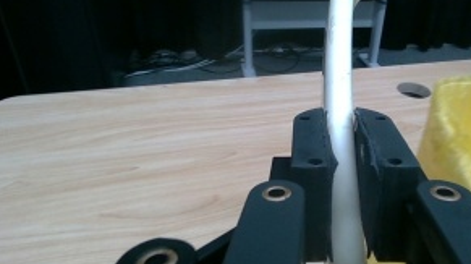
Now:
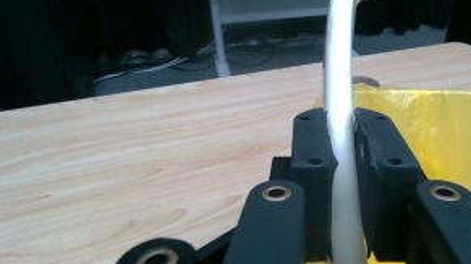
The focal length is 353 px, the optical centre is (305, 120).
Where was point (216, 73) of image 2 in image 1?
[242, 76]
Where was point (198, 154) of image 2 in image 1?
[268, 142]
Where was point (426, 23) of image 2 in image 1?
[450, 42]
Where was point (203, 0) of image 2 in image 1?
[236, 6]
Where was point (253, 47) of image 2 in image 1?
[278, 54]
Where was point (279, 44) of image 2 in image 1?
[304, 53]
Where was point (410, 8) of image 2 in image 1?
[435, 26]
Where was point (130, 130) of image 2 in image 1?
[201, 116]
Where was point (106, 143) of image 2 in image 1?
[180, 125]
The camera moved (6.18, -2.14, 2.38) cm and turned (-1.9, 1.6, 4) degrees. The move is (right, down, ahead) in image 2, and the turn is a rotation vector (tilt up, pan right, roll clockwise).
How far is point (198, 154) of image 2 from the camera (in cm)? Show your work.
In image 1: (268, 142)
Lens distortion: small
Corrected for the turn = (268, 142) rotated by (1.9, -1.6, -4) degrees = (259, 133)
Disparity in x = 259 - 198 = 61 px
Pixels from centre = 259 - 305 = -46 px
Depth = (focal length * move right - pixels from centre * move ahead) / disparity = (353 * 6.18 - (-46) * 2.38) / 61 = (2181.54 - (-109.48)) / 61 = 2291.02 / 61 = 37.6 cm
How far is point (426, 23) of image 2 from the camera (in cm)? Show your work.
In image 1: (450, 42)
Lens distortion: small
Corrected for the turn = (450, 42) rotated by (1.9, -1.6, -4) degrees = (434, 21)
Disparity in x = 434 - 426 = 8 px, too small to triangulate
Depth ~ 242.9 cm
